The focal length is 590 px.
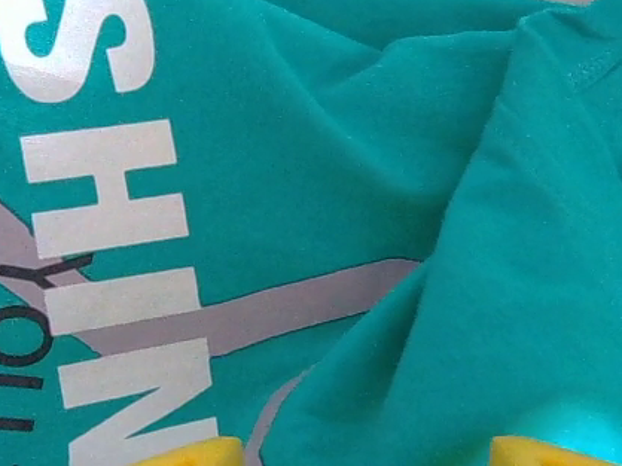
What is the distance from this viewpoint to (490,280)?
4.57 inches

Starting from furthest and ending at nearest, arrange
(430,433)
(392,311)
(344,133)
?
(344,133) > (392,311) > (430,433)

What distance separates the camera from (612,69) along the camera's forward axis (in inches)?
6.15

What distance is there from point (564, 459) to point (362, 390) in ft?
0.184

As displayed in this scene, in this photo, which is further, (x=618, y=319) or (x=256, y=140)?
(x=256, y=140)

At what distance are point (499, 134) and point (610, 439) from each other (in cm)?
6.9

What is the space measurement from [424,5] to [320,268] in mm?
81

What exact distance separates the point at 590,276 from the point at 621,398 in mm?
25

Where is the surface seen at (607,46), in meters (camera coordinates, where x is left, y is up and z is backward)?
(-0.082, 0.051, -0.155)

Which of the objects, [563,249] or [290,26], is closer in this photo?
[563,249]

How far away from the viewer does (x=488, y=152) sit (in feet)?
0.427

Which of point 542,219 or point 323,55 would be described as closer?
point 542,219

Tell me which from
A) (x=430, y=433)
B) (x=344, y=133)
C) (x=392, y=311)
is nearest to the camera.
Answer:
(x=430, y=433)

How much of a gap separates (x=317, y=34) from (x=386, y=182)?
43 millimetres

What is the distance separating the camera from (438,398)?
110mm

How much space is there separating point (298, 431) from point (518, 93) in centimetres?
9.2

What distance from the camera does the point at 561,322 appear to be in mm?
113

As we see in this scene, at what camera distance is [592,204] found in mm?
128

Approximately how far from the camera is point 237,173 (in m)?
0.150

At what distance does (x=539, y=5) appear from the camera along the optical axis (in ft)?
0.559

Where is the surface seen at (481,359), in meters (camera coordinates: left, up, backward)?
(-0.033, -0.024, -0.110)

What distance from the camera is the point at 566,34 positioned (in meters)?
0.152

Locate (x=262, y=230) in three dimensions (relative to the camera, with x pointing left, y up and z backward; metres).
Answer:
(0.012, 0.001, -0.151)
